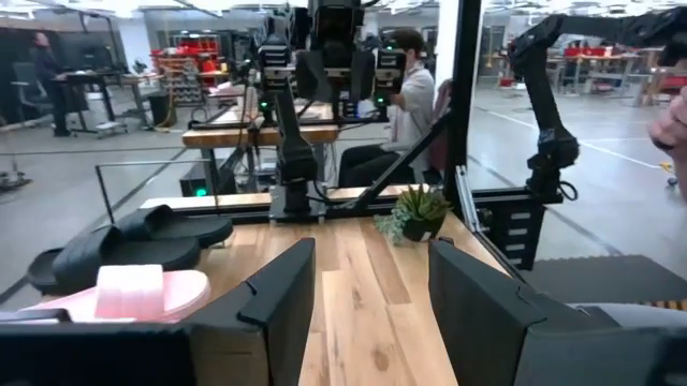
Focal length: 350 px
Give me the in-plane correction for aiming the gripper at the pink slide at <145, 292>. (Unit: cm) Roughly is fine. Just the number. Positive means right and up.
Answer:
-26, -20
what's the forward distance to the pink slide at <145, 292> from the fingertips along the tool axis
(Unit: cm) Roughly is fine. Just the number.
Answer:
26
